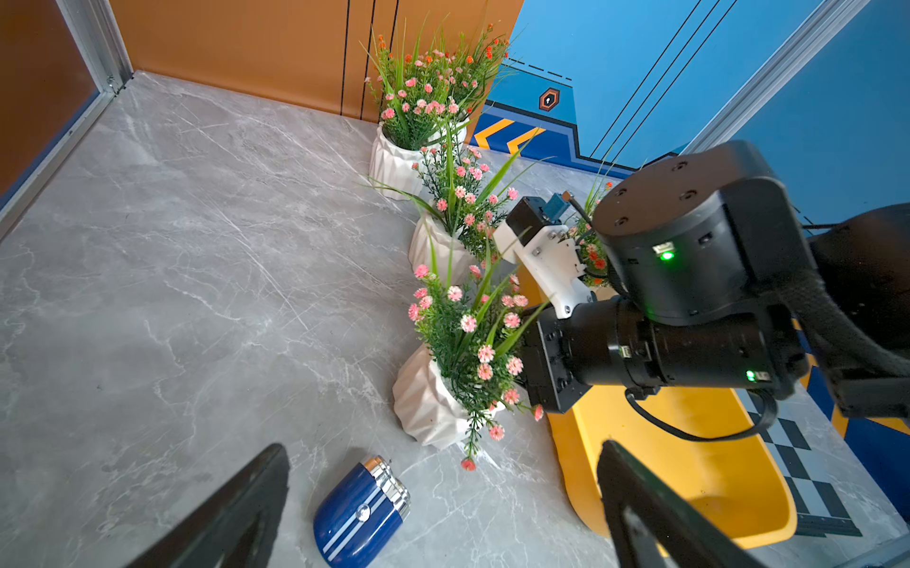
tool tip to the potted gypsophila near (453, 387) along axis ... 0.129 metres
the potted gypsophila near (453, 387) left/right from fingers ... right: 0.006 metres
the white faceted pot near (431, 415) along-axis distance ahead of gripper ... 0.132 metres
